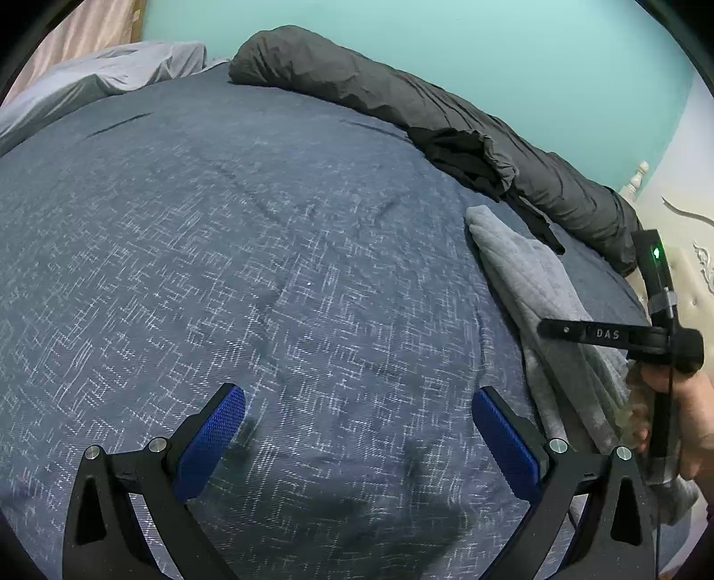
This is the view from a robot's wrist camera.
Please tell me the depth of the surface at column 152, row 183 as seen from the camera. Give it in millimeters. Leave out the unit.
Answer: 210
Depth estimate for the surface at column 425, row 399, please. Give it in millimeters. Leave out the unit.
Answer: 190
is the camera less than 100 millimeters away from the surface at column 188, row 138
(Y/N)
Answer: N
